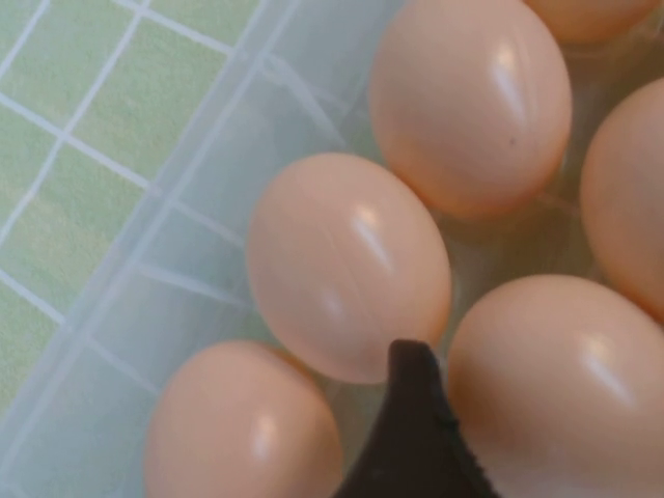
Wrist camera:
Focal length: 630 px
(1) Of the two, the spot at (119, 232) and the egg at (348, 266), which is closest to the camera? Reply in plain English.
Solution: The nearer one is the egg at (348, 266).
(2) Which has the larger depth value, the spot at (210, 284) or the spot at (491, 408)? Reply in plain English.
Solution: The spot at (210, 284) is the farther one.
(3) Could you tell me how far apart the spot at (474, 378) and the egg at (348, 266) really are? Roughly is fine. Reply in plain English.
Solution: Roughly 3 cm.
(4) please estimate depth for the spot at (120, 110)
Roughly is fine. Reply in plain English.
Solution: Maybe 20 cm.
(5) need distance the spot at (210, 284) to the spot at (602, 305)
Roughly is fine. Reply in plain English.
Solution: Just about 10 cm.
